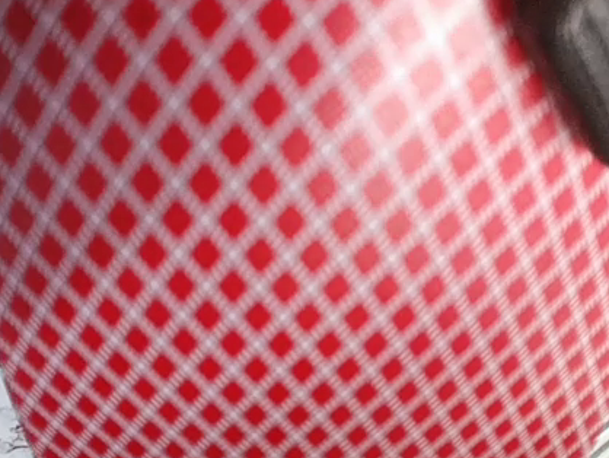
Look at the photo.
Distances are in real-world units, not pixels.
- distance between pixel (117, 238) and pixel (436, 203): 24 millimeters
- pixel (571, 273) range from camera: 38 millimeters
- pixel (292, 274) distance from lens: 37 millimeters
